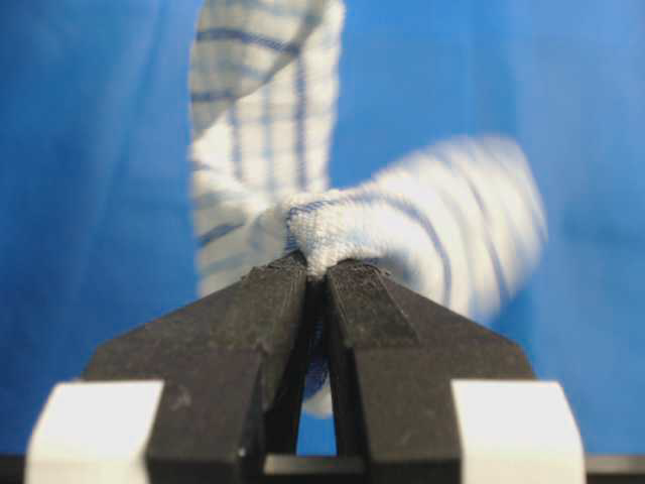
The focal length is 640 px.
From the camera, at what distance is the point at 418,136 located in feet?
1.612

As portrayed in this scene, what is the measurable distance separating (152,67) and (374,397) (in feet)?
1.591

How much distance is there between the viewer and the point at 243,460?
7.6 cm

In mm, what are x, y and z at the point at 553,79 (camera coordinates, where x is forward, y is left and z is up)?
(522, -198, 129)

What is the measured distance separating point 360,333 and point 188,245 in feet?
1.154

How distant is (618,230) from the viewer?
0.451 metres

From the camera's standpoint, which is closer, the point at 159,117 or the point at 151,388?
the point at 151,388

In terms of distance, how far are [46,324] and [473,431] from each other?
1.247 feet

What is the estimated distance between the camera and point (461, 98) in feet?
1.677

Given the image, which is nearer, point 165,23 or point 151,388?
point 151,388

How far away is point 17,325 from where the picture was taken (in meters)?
0.404

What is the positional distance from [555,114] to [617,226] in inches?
4.15

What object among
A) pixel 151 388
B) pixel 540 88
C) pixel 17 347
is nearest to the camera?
pixel 151 388

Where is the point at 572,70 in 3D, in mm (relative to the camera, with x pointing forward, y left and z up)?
(528, -216, 138)

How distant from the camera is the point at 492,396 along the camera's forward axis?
0.262ft

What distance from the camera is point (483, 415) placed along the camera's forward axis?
3.02 inches

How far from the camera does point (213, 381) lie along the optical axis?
88 mm

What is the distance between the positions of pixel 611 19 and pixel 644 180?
6.78 inches

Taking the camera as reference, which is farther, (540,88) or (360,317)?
(540,88)

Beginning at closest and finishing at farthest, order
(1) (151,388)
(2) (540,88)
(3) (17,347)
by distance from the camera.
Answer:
1. (1) (151,388)
2. (3) (17,347)
3. (2) (540,88)

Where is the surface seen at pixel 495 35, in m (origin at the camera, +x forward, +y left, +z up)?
(0.546, -0.157, 0.172)

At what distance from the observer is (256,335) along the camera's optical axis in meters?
0.099

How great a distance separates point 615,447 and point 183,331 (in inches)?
13.96
